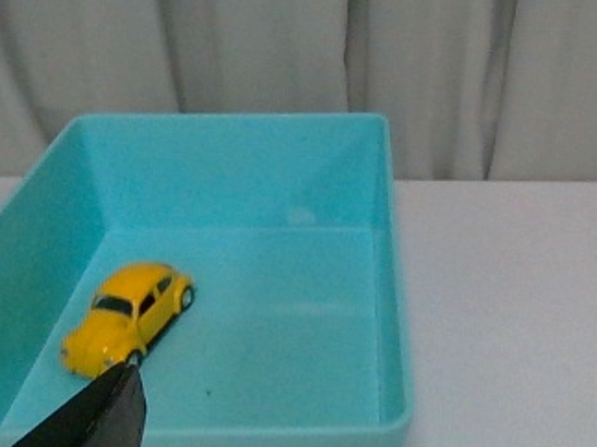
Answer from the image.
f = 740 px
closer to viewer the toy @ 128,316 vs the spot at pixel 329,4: toy @ 128,316
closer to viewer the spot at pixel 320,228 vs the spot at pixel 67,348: spot at pixel 67,348
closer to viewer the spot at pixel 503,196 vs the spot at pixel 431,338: spot at pixel 431,338
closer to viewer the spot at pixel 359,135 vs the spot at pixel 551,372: spot at pixel 551,372
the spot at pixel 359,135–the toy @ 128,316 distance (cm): 22.1
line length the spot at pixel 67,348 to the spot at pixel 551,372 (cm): 29.9
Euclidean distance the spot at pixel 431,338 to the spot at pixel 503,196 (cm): 22.6
